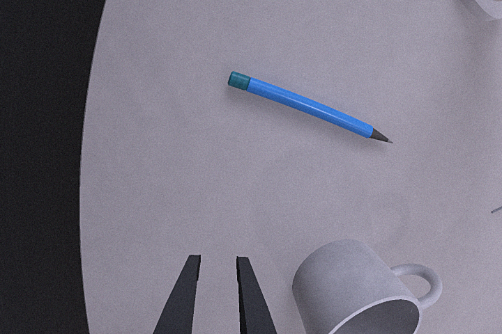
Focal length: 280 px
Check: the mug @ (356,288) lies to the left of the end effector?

no

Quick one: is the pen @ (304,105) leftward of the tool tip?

no

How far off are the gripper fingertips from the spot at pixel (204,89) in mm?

106 mm

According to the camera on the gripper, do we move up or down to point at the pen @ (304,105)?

up

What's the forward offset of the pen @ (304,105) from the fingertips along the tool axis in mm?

55 mm

